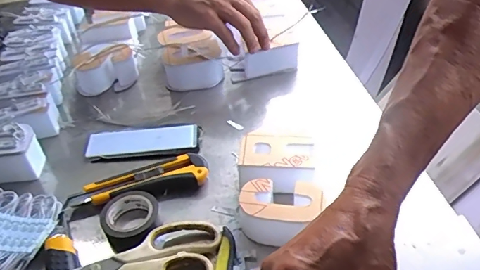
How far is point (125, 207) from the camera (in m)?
0.459
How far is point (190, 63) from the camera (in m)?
0.659
